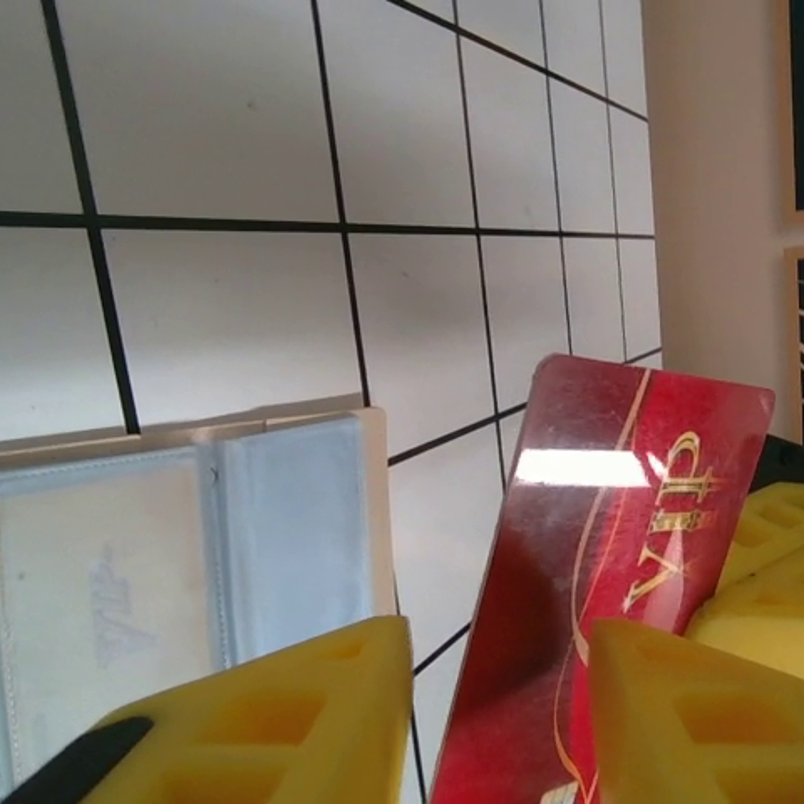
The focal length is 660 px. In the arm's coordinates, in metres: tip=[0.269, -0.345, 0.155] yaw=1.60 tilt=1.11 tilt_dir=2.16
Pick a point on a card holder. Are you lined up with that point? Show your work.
Card holder: pixel (128, 577)
Spot straight below the gripper: (500, 647)
Offset right in the image ~ 0.025 m (measured in the arm's xy plane; from this camera angle, the point appears left of the landing spot)
Offset up in the image ~ -0.010 m (measured in the arm's xy plane; from this camera angle, the point appears above the landing spot)
Image right, in the arm's axes = (cos(yaw), sin(yaw)) = (cos(1.60), sin(1.60)) = (-0.029, 1.000)
Image up, in the arm's axes = (-sin(yaw), cos(yaw)) = (-1.000, -0.029)
Move = offset right * image right + offset up * image up = 0.025 * (-0.029, 1.000) + (-0.010) * (-1.000, -0.029) = (0.009, 0.025) m
New position = tip + move = (0.269, -0.345) + (0.009, 0.025) = (0.278, -0.320) m
Length of the move = sqrt(0.009**2 + 0.025**2) = 0.027 m
Lined up (within 0.02 m)? 0.027 >= 0.02, so no
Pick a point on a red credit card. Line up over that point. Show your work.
Red credit card: pixel (633, 468)
Spot straight below the gripper: (500, 647)
Offset right in the image ~ 0.009 m
Offset up in the image ~ 0.026 m
Image right, in the arm's axes = (cos(yaw), sin(yaw)) = (cos(1.60), sin(1.60)) = (-0.029, 1.000)
Image up, in the arm's axes = (-sin(yaw), cos(yaw)) = (-1.000, -0.029)
Move = offset right * image right + offset up * image up = 0.009 * (-0.029, 1.000) + 0.026 * (-1.000, -0.029) = (-0.026, 0.008) m
New position = tip + move = (0.269, -0.345) + (-0.026, 0.008) = (0.243, -0.337) m
Length of the move = sqrt((-0.026)**2 + 0.008**2) = 0.027 m
Lined up to begin with (within 0.02 m)? 0.027 >= 0.02, so no
